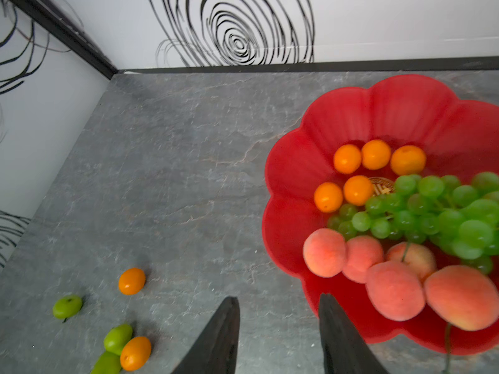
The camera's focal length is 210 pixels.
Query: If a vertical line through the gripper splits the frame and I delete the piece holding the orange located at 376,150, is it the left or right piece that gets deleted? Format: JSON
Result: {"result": "right"}
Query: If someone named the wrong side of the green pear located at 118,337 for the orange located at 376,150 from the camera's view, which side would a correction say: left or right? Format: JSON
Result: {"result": "right"}
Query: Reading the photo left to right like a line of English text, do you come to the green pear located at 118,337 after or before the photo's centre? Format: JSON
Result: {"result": "before"}
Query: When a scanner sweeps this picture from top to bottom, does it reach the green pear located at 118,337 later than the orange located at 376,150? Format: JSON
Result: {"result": "yes"}
